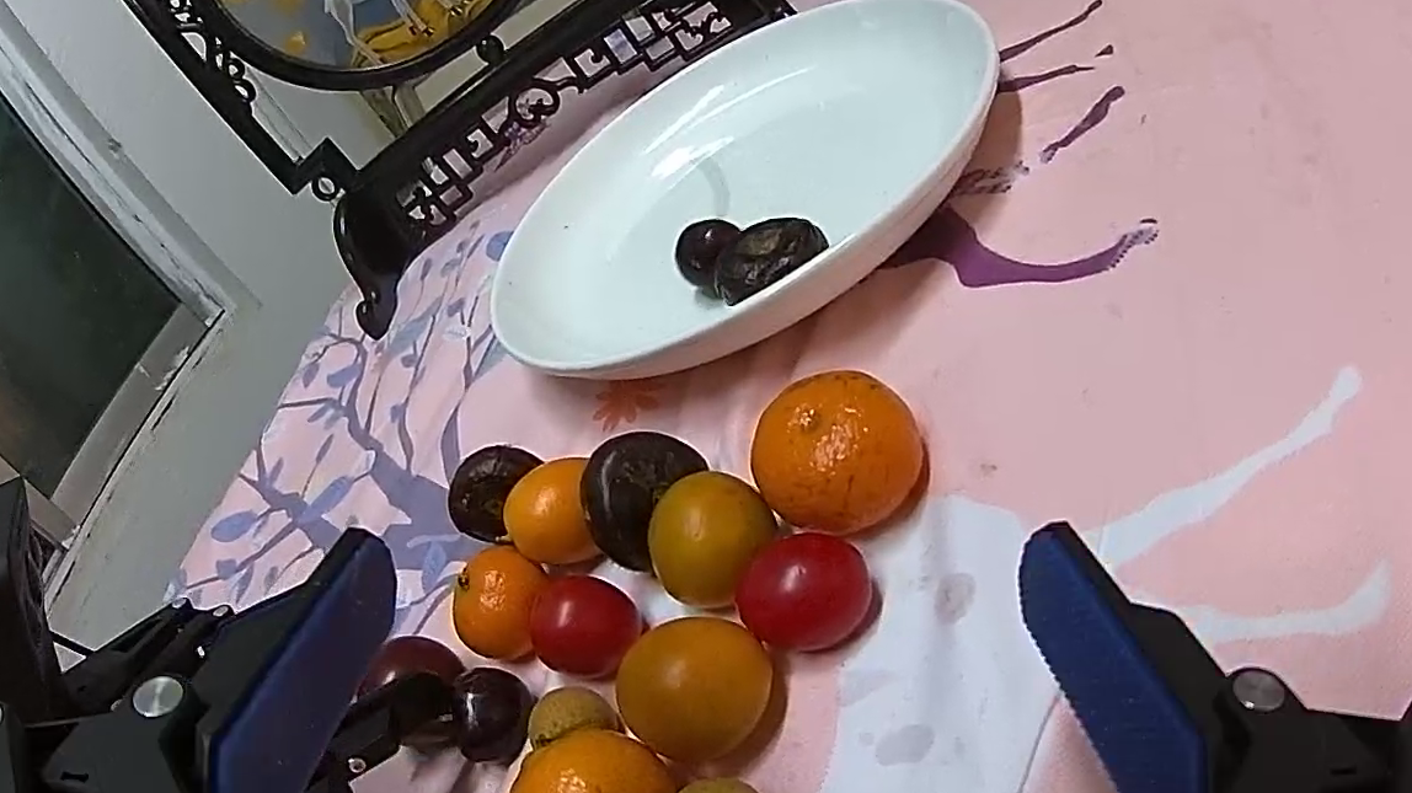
Operator: Relative to the pink cloth at <1308, 278>, is the camera's pointing error a rightward one?
Robot: no
Operator: Pushing the pink cloth at <1308, 278> rightward: does that bring it nearer the image centre?
Robot: no
